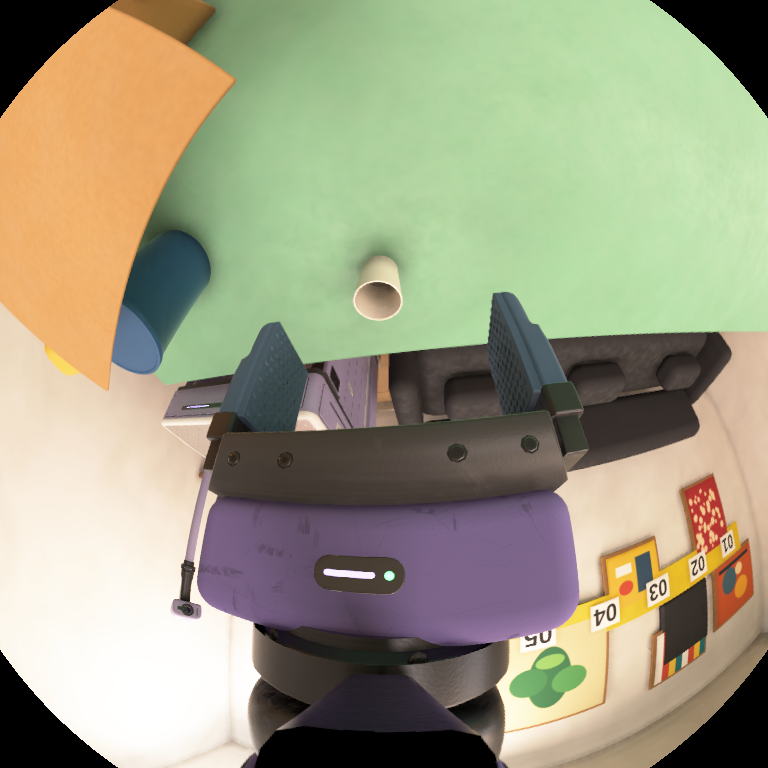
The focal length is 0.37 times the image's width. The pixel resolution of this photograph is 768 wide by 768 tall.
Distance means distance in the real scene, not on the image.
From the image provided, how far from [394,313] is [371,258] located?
0.101m

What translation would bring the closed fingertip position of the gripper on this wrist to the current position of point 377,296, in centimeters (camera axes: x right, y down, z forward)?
(-1.2, -11.7, 30.5)

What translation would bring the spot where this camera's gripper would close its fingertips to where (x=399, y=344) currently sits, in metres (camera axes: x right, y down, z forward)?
(0.030, -0.058, 0.438)

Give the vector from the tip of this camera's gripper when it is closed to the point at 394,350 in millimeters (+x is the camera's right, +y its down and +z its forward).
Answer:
(20, -47, 452)

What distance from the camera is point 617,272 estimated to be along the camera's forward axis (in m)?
0.382

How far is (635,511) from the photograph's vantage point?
1.258m

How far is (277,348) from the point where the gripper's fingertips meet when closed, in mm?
51

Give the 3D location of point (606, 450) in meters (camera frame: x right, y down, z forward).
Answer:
(1.316, 0.393, 1.269)

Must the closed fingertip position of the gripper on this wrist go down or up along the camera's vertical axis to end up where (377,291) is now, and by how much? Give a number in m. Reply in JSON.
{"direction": "up", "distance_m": 0.128}

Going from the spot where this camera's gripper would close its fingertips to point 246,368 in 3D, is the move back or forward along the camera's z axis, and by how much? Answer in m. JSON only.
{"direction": "back", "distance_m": 0.025}

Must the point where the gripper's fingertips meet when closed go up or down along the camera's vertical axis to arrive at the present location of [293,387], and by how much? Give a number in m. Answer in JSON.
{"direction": "down", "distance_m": 0.024}

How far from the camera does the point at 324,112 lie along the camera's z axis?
0.233 metres

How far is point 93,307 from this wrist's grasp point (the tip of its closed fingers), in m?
0.243

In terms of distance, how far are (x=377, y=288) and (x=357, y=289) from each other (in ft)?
0.305

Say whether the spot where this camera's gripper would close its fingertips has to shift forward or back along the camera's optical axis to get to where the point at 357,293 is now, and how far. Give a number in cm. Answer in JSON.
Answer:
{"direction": "forward", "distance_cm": 26.5}

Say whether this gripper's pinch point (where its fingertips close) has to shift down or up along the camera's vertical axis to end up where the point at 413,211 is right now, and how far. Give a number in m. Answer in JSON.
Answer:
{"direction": "up", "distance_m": 0.226}

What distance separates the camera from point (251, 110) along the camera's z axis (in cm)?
21.5

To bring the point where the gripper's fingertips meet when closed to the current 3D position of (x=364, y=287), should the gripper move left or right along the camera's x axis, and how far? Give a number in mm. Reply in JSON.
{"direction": "left", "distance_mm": 33}

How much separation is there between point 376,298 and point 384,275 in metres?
0.069

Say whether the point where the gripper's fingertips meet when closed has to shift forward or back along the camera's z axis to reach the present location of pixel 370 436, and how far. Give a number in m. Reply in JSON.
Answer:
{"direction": "back", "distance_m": 0.061}
